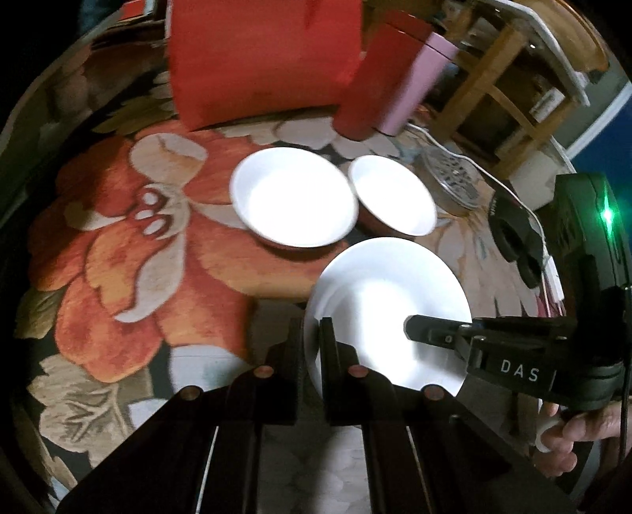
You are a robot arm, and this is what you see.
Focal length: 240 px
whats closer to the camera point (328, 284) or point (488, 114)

point (328, 284)

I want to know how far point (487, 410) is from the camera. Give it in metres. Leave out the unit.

0.226

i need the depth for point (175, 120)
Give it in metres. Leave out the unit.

0.253

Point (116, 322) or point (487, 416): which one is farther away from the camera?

point (487, 416)

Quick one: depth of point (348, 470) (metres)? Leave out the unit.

0.159

